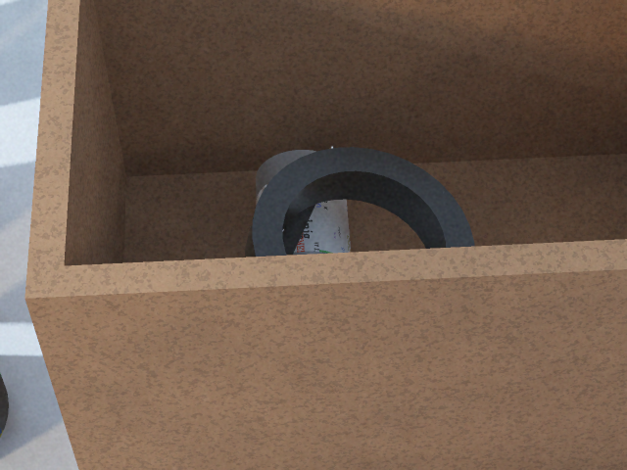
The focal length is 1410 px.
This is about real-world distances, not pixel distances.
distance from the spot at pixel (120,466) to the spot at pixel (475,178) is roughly 254 mm
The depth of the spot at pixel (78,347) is 545 mm.
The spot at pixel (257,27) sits 674 mm from the camera.
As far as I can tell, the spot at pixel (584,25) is 685 mm from the camera.
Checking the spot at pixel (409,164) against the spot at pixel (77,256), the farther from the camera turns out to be the spot at pixel (409,164).
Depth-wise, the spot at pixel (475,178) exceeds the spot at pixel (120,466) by 129 mm.
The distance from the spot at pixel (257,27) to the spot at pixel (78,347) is 202 mm.
